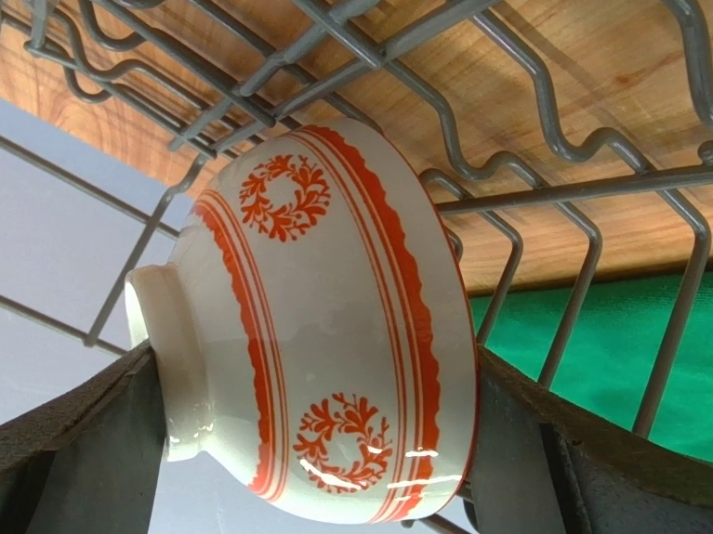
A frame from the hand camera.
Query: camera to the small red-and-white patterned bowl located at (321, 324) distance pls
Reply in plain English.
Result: About 11 cm from the camera.
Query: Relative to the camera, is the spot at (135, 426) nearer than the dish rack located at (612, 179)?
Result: yep
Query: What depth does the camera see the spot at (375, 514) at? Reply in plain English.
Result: The depth is 12 cm.
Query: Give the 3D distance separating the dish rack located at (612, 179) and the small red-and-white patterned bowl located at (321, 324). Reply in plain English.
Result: About 7 cm, straight-line.
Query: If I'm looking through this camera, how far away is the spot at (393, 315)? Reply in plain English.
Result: I'd estimate 11 cm.
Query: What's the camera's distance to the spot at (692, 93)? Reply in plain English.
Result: I'd estimate 10 cm.
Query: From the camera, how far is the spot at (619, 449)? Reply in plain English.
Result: I'd say 8 cm.
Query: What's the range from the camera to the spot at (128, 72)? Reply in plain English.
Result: The camera is 19 cm from the spot at (128, 72).
